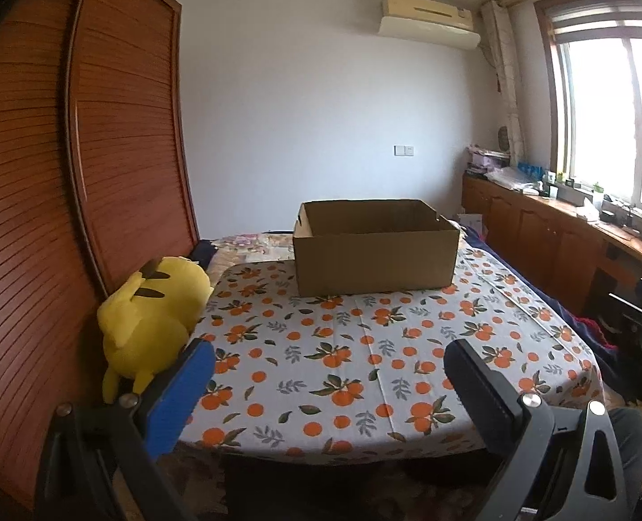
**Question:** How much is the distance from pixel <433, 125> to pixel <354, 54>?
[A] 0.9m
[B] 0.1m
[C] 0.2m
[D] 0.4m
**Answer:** A

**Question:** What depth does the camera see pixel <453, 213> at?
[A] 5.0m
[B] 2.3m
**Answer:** B

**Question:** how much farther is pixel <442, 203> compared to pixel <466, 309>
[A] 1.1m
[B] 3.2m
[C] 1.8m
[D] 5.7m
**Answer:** C

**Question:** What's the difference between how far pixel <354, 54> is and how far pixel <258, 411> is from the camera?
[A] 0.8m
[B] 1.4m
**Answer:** B

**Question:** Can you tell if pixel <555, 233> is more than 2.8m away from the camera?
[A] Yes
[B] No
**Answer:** B

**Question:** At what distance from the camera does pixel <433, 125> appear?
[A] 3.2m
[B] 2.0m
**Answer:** B

